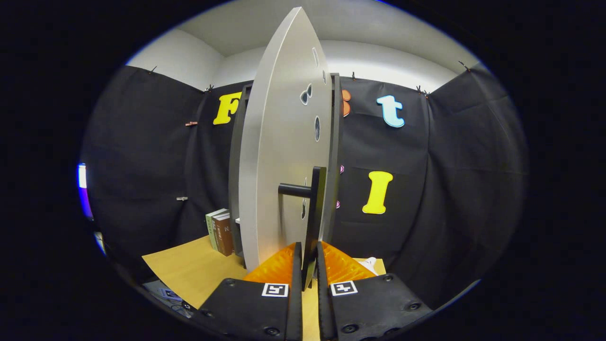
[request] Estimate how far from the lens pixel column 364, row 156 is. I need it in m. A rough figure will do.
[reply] 0.91 metres
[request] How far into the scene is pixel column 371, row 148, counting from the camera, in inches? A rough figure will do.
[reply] 35 inches
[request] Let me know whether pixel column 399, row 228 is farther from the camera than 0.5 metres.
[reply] Yes
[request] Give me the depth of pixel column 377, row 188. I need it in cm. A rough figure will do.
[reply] 92 centimetres
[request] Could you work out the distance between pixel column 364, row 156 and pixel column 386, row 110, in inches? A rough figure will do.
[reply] 16 inches
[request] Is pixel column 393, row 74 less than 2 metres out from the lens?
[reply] Yes
